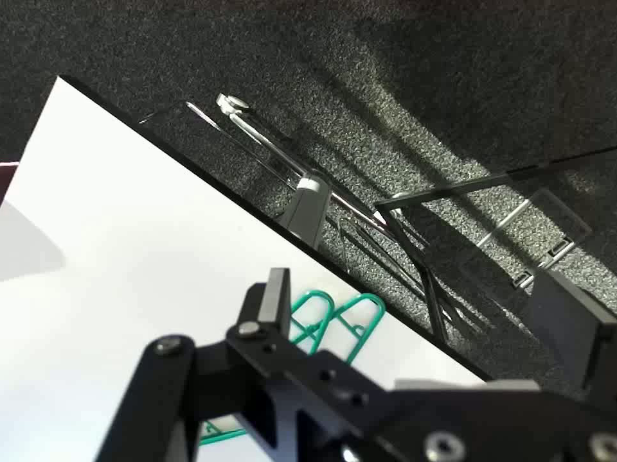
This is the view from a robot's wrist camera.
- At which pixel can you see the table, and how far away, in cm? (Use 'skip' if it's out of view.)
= column 135, row 244, 60.1 cm
